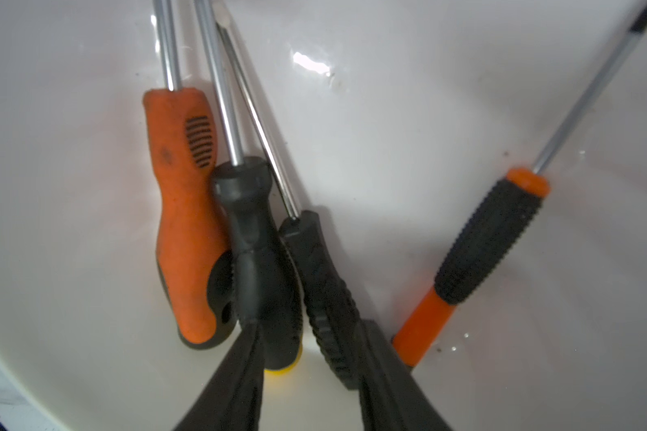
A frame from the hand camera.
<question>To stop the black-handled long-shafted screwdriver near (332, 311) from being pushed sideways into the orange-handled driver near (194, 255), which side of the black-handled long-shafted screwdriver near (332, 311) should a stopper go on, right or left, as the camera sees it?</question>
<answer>Left.</answer>
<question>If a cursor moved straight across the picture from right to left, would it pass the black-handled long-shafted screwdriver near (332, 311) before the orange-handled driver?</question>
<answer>Yes.</answer>
